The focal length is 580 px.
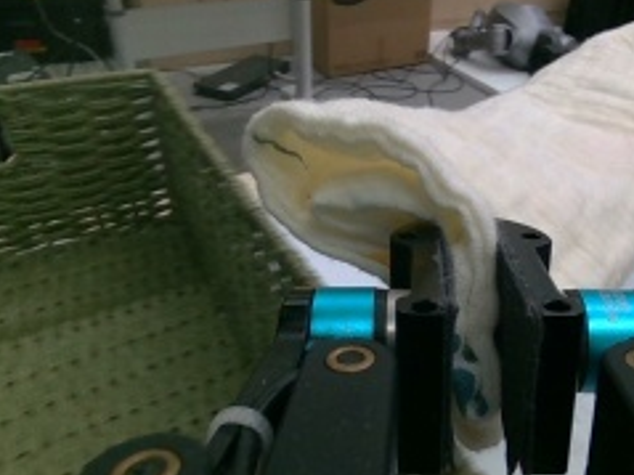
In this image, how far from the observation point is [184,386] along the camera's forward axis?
1.042 feet

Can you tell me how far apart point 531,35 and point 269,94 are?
46.08 inches

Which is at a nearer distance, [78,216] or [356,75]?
[78,216]

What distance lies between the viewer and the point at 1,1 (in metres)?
2.389

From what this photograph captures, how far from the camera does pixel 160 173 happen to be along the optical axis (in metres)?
0.426

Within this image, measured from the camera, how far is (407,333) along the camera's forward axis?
0.077 metres

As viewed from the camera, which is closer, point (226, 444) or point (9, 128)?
point (226, 444)

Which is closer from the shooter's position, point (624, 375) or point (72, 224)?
point (624, 375)

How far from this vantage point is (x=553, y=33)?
244.1 centimetres

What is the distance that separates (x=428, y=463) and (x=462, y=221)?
4.2 cm

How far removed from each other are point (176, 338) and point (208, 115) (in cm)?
197.6

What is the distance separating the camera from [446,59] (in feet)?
8.674

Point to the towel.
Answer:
(534,173)

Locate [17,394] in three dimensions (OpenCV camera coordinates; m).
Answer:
(-0.151, 0.080, 0.320)

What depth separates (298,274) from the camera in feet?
0.696

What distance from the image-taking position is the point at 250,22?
1972 mm

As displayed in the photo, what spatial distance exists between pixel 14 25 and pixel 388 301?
272.8 cm

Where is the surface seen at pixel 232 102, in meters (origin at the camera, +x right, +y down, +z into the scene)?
(-0.318, -0.528, 2.328)
